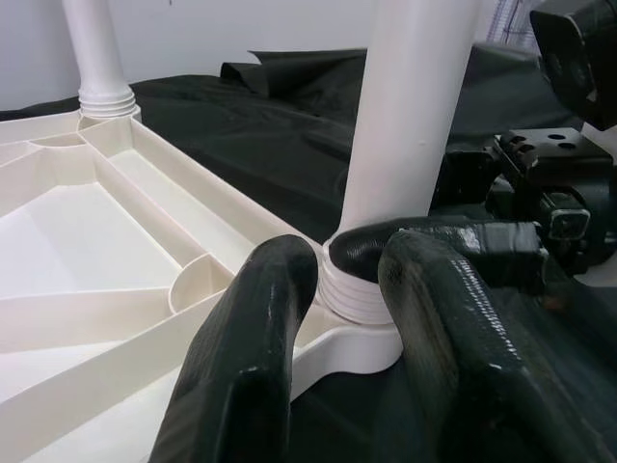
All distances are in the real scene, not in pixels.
The distance of point (34,45) from point (40,283) is about 0.344 m.
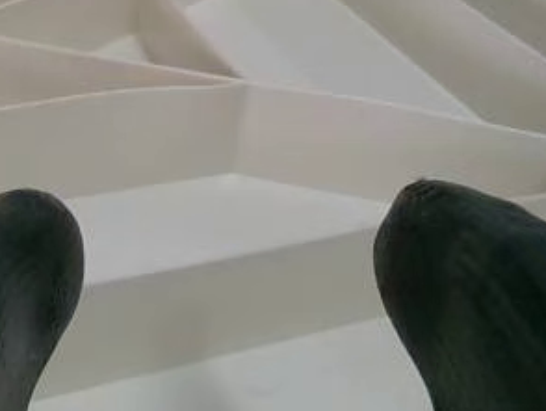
The distance of point (411,285) from the ribbed underside at (116,92) is about 0.122 m.
